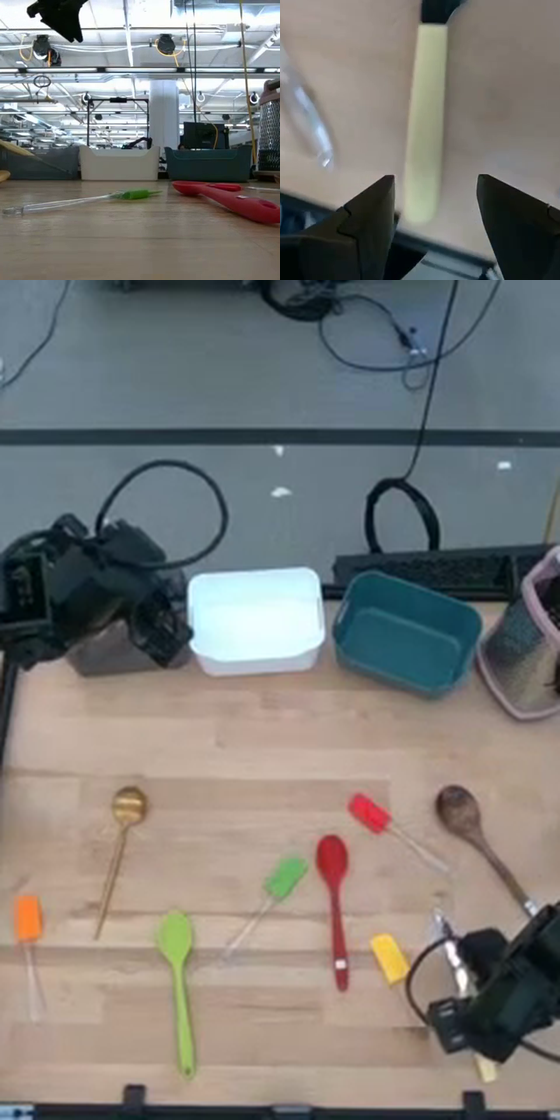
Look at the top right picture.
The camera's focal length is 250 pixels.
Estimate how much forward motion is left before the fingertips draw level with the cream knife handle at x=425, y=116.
About 24 millimeters.
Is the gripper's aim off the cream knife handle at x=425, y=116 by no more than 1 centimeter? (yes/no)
No.
